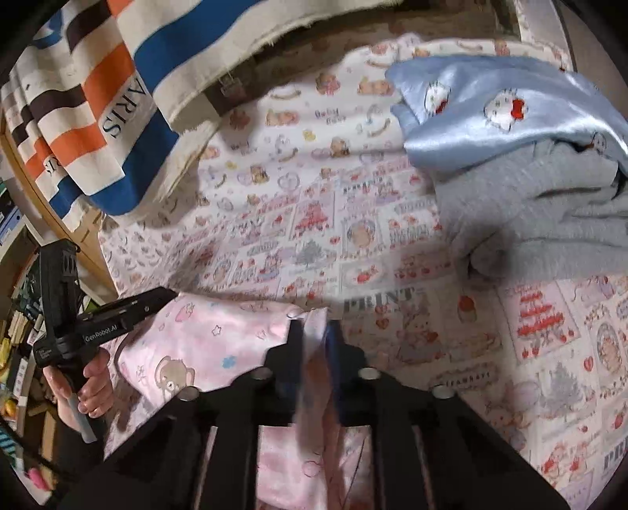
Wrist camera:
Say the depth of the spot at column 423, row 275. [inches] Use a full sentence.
The distance between the lens and the spot at column 423, row 275 is 6.4 inches.

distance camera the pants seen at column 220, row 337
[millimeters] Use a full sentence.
Seen from the camera, the pants seen at column 220, row 337 lies at a depth of 141 millimeters.

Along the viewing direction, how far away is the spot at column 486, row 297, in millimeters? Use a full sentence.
The distance from the camera to the spot at column 486, row 297 is 128 millimeters.

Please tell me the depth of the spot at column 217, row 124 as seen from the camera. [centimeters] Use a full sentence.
The z-distance from the camera to the spot at column 217, row 124 is 27.7 centimeters.

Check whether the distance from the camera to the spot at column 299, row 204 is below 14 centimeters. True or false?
False

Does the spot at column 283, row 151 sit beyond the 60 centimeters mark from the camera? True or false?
False

